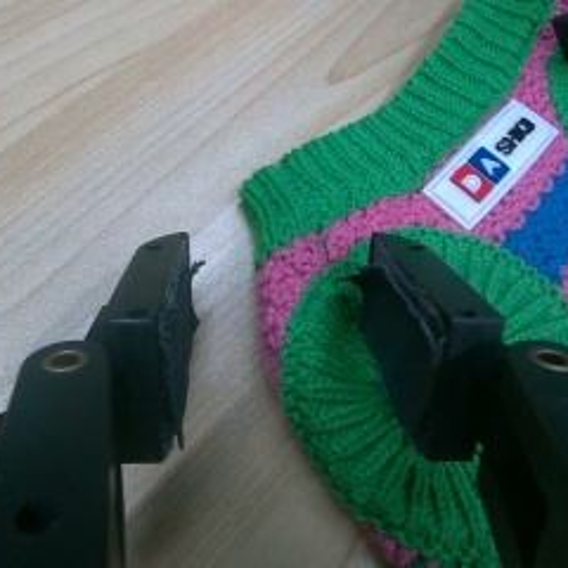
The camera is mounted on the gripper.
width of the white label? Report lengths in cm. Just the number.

1.5

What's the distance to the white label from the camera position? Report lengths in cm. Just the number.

12.5

